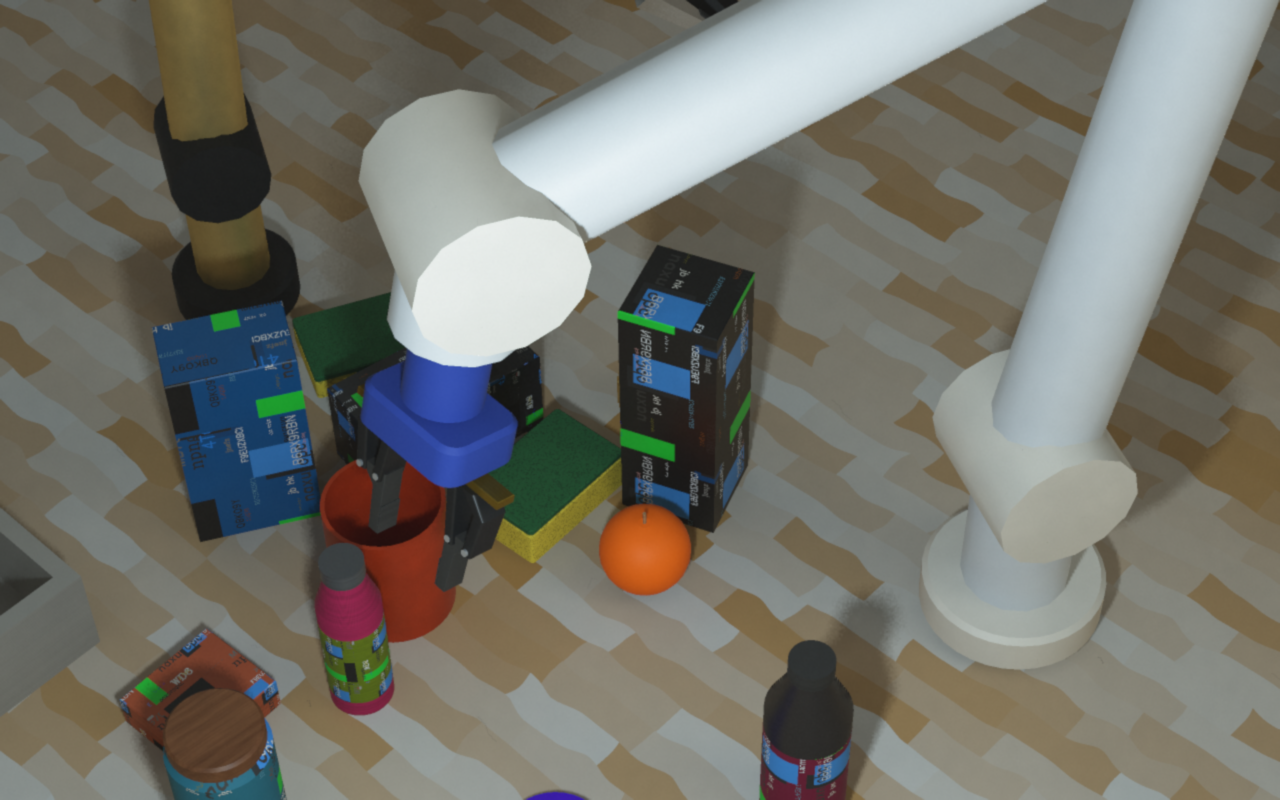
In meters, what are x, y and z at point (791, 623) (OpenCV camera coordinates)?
(0.108, 0.159, 1.704)

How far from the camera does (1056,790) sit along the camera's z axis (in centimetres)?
160.9

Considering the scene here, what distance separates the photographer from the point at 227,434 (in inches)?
66.33

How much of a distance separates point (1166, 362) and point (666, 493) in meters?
0.42

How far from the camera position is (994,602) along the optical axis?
1.67 metres

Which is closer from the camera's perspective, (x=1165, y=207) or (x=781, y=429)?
(x=1165, y=207)

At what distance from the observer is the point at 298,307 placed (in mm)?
1921

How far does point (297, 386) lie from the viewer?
1670 millimetres

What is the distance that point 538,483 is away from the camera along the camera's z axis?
174.4 centimetres

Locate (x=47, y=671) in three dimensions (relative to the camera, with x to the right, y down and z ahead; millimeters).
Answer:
(-413, 189, 1671)

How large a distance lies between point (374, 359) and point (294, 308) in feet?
0.36

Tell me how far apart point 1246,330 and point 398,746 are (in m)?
0.75

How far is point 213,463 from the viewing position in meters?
1.70

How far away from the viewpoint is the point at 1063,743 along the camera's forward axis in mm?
1634

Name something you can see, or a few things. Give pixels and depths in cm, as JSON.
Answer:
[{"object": "box", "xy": [685, 385], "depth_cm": 165.4}]

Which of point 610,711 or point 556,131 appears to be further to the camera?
point 610,711

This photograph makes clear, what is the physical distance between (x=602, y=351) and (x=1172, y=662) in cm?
50.3

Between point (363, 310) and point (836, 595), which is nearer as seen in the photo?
point (836, 595)
